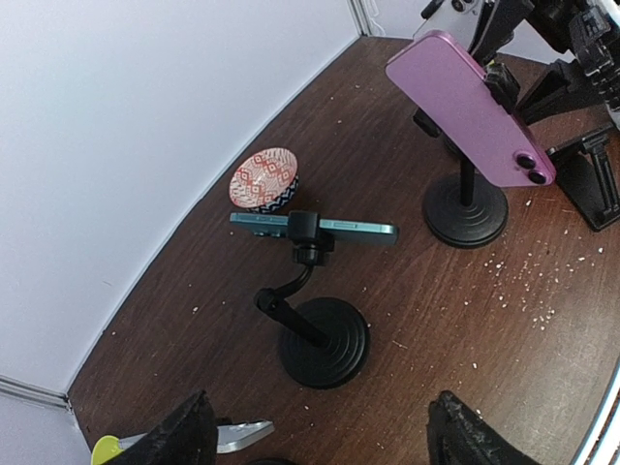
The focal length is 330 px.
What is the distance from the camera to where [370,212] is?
17.76 inches

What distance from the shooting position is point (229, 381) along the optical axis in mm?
398

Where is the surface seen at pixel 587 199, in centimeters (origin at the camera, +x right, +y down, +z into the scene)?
(35.5, -5.8, 32.7)

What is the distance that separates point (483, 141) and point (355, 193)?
269 millimetres

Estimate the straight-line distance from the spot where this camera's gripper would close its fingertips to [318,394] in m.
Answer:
0.286

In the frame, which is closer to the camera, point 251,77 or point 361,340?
point 361,340

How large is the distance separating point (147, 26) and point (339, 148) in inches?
15.79

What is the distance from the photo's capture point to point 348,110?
0.585m

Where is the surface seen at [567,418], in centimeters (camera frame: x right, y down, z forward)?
(25.7, 18.1, 23.5)

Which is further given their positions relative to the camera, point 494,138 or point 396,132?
point 396,132

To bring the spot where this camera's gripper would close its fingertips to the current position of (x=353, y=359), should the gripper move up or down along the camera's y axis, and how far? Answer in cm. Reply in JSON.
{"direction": "down", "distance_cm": 7.7}

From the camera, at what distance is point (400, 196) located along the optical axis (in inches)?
17.61

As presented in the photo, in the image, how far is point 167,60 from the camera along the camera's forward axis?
469 mm

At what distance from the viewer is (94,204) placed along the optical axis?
0.477m

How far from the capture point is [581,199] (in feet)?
1.085

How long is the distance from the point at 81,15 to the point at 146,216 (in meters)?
0.387

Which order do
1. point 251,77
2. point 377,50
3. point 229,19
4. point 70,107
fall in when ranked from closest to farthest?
point 70,107, point 229,19, point 251,77, point 377,50

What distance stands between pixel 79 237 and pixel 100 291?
12.1 cm

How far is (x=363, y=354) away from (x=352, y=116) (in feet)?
1.382

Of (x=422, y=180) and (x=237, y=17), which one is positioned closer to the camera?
(x=422, y=180)

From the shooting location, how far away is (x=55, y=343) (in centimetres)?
48.6

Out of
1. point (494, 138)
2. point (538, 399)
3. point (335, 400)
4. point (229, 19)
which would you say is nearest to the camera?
point (494, 138)

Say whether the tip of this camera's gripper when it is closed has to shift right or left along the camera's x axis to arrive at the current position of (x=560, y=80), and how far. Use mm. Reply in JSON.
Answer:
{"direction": "right", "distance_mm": 171}

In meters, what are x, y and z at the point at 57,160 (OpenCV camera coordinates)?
(-0.421, -0.133, 0.398)

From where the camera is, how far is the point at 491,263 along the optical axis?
353mm

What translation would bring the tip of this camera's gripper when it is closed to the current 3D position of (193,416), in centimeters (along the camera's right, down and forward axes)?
(-3.6, -0.5, -1.6)

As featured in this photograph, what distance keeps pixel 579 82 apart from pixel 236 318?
0.461 metres
